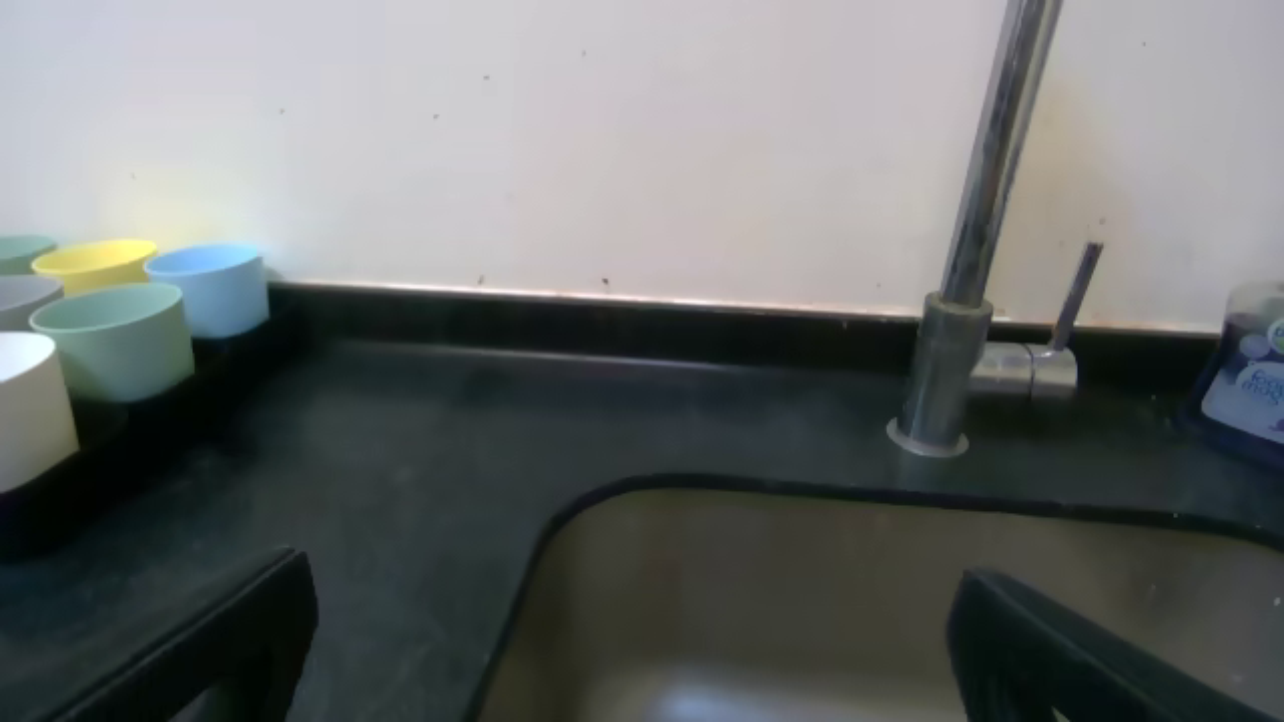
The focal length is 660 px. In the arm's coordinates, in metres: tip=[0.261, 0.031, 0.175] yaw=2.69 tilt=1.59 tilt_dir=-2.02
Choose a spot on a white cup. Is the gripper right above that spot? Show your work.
White cup: at (37, 424)
Where the gripper would land: below the image
Offset right in the image ≈ -0.310 m
Offset up in the image ≈ 0.199 m
Image right, in the arm's axes = (cos(yaw), sin(yaw)) = (cos(2.69), sin(2.69)) = (-0.900, 0.436)
Image up, in the arm's axes = (-sin(yaw), cos(yaw)) = (-0.436, -0.900)
Move = offset right · image right + offset up · image up = -0.310 · (-0.900, 0.436) + 0.199 · (-0.436, -0.900) = (0.192, -0.314) m
Target = tip + move = (0.261, 0.031) + (0.192, -0.314) = (0.453, -0.283) m
Distance to move = √(0.192² + (-0.314)²) = 0.368 m
Lined up (within 0.02 m)? 0.368 ≥ 0.02, so no
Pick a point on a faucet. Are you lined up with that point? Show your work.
Faucet: at (959, 368)
Where the gripper would land: below the image
Offset right in the image ≈ 0.177 m
Offset up in the image ≈ 0.264 m
Image right, in the arm's axes = (cos(yaw), sin(yaw)) = (cos(2.69), sin(2.69)) = (-0.900, 0.436)
Image up, in the arm's axes = (-sin(yaw), cos(yaw)) = (-0.436, -0.900)
Move = offset right · image right + offset up · image up = 0.177 · (-0.900, 0.436) + 0.264 · (-0.436, -0.900) = (-0.274, -0.160) m
Target = tip + move = (0.261, 0.031) + (-0.274, -0.160) = (-0.013, -0.129) m
Distance to move = √((-0.274)² + (-0.160)²) = 0.317 m
Lined up (within 0.02 m)? 0.317 ≥ 0.02, so no
